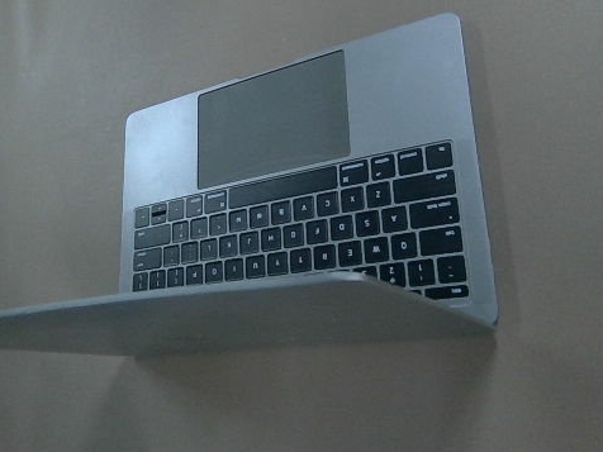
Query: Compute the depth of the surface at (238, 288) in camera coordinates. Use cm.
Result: 18.5 centimetres
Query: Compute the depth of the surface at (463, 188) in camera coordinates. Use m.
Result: 0.368 metres
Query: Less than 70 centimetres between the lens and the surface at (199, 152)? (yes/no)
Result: yes
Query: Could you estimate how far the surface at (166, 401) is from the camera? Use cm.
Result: 46.1 centimetres
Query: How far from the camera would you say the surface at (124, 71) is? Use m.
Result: 0.560 metres
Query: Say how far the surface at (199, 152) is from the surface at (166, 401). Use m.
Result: 0.202 metres
